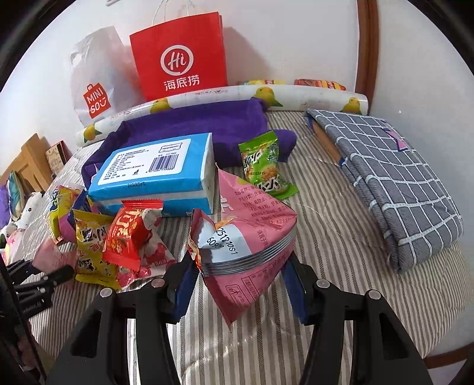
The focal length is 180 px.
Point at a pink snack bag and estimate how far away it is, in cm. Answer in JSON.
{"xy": [252, 237], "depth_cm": 8.6}
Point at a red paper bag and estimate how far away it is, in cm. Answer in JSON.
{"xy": [178, 59], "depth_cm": 31.8}
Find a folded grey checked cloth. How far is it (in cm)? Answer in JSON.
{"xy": [394, 178], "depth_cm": 18.5}
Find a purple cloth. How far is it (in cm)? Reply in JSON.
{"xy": [193, 124], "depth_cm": 36.1}
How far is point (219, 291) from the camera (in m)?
0.09
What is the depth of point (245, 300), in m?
0.09
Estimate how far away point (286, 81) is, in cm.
47.7
